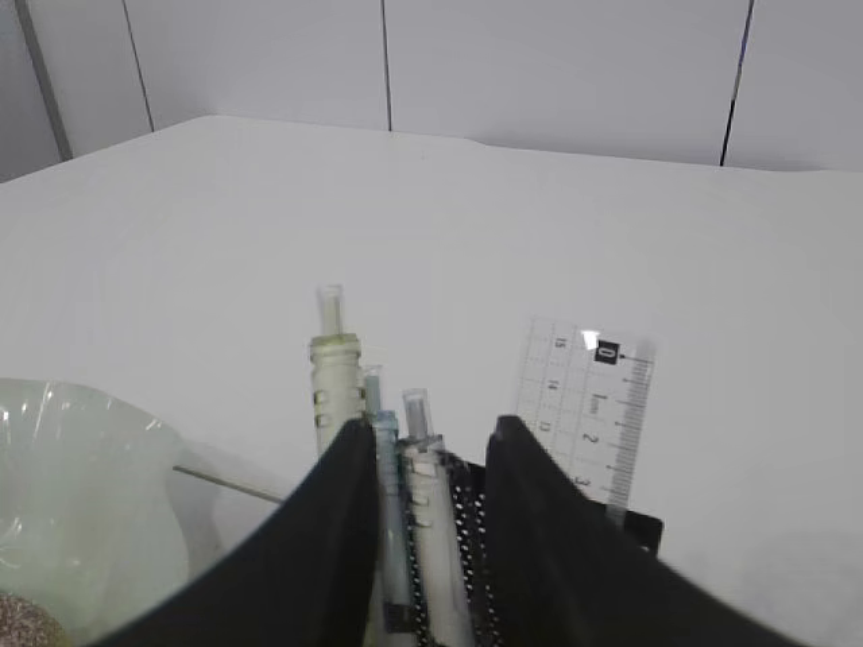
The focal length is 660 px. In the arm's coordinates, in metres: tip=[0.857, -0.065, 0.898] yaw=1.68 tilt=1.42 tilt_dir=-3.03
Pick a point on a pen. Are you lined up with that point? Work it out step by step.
Pen: at (436, 520)
Going straight down, the gripper lands at: (431, 606)
Gap right in the picture ≈ 0.001 m
Gap up in the picture ≈ 0.012 m
Picture right, in the arm's axes = (cos(yaw), sin(yaw)) = (cos(1.68), sin(1.68)) = (-0.109, 0.994)
Picture up, in the arm's axes = (-sin(yaw), cos(yaw)) = (-0.994, -0.109)
Move = gap right × picture right + gap up × picture up = 0.001 × (-0.109, 0.994) + 0.012 × (-0.994, -0.109) = (-0.012, 0.000) m
Target = tip + move = (0.857, -0.065) + (-0.012, 0.000) = (0.845, -0.065) m
Distance to move = √((-0.012)² + 0.000²) = 0.012 m
Lined up (within 0.02 m)? 0.012 < 0.02, so yes
